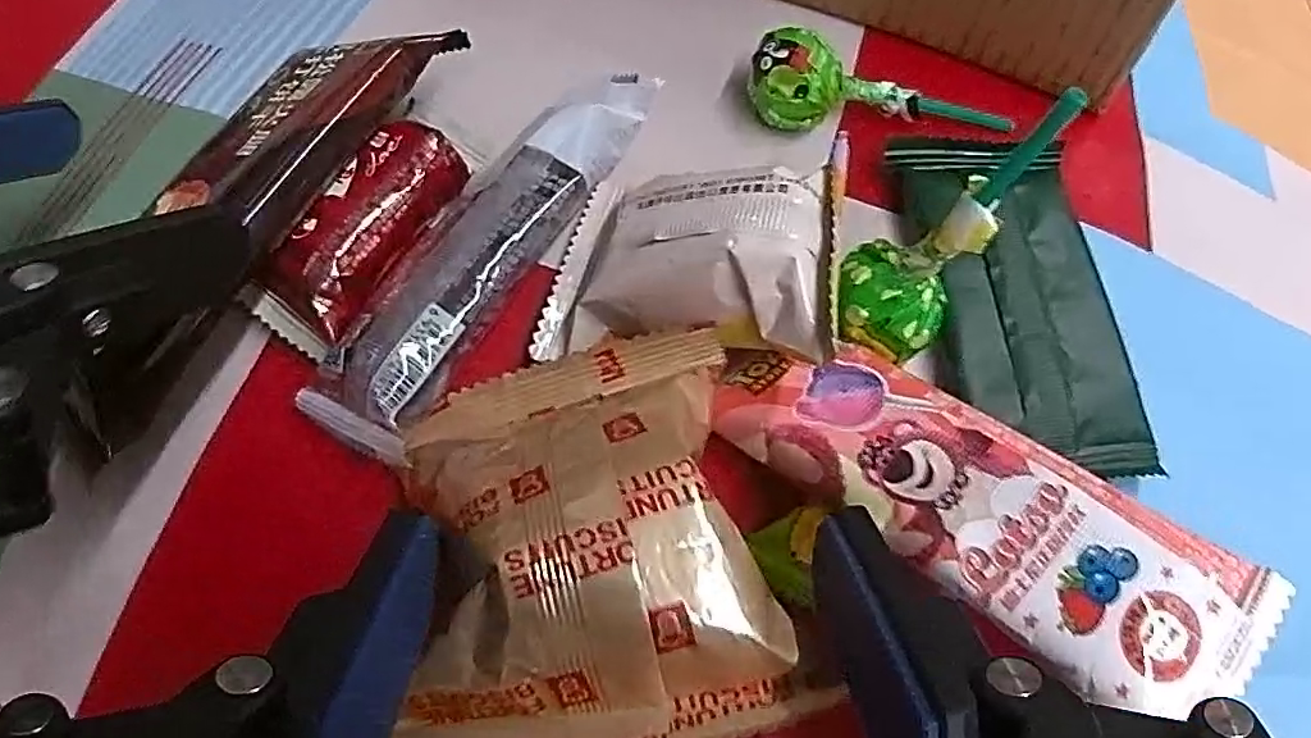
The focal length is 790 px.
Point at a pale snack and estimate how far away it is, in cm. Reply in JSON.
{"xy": [726, 250], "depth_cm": 13.9}
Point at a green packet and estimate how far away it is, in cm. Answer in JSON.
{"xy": [1032, 347], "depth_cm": 15.7}
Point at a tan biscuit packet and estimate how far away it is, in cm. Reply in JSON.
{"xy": [619, 632], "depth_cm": 9.7}
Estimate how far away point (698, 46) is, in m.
0.21
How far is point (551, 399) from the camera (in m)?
0.14
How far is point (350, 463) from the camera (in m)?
0.15
